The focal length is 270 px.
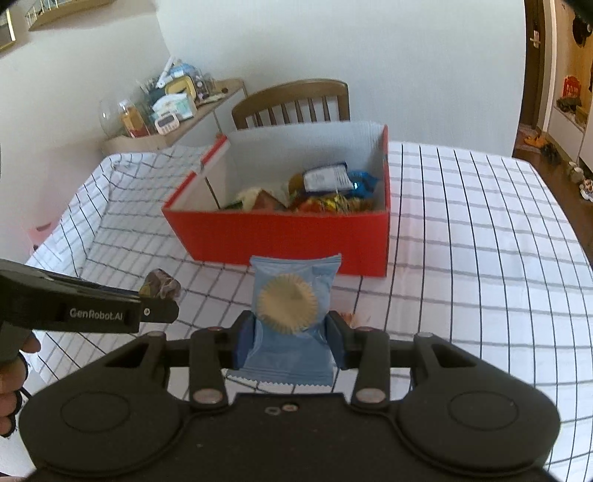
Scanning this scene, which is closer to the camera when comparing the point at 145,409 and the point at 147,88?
the point at 145,409

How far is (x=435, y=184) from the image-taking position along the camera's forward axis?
0.417 metres

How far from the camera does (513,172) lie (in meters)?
0.400

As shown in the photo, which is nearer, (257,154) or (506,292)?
(506,292)

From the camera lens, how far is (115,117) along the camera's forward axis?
0.732 m

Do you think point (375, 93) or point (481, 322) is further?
point (375, 93)

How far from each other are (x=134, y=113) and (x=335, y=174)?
2.519 feet

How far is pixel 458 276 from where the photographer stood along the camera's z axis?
29.8 centimetres

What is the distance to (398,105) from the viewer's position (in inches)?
39.56

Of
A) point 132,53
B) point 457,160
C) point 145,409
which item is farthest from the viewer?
point 132,53

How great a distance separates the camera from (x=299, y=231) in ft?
0.942

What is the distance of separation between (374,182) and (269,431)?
41.0 cm

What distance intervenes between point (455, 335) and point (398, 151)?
38.8cm

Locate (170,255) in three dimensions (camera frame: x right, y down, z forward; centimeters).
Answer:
(-19.9, 0.4, 42.9)

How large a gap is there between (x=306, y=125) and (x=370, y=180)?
0.135 meters

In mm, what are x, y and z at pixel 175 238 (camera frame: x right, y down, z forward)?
(-204, -26, 458)

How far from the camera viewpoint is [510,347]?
8.70 inches

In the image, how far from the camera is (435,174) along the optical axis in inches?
17.15

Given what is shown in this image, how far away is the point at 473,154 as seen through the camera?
458 millimetres

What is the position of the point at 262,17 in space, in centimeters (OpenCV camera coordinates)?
(-11.8, -98.2, 83.6)

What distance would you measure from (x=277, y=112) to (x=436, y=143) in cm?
73.2

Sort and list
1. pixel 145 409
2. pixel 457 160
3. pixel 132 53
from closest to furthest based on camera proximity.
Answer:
pixel 145 409 < pixel 457 160 < pixel 132 53

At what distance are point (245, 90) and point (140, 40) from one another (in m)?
0.586
